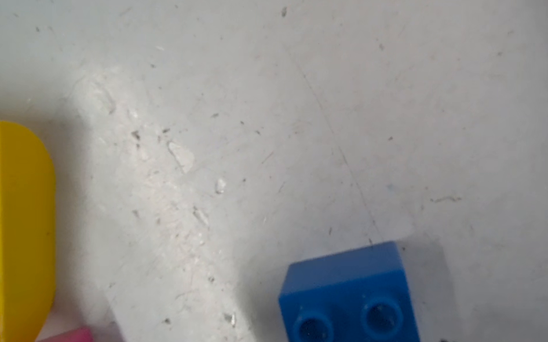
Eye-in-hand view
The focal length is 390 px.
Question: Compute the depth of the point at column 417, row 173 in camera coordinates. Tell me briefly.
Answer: About 10 cm from the camera.

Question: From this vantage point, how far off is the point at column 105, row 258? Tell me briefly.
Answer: Roughly 13 cm.

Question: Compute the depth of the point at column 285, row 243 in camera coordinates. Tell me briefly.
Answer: It's 11 cm away.

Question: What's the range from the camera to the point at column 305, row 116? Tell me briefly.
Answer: Depth: 11 cm.

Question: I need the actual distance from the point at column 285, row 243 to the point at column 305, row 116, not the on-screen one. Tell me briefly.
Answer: I'd say 3 cm.

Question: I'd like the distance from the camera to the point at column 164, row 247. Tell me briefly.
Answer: Close to 12 cm.

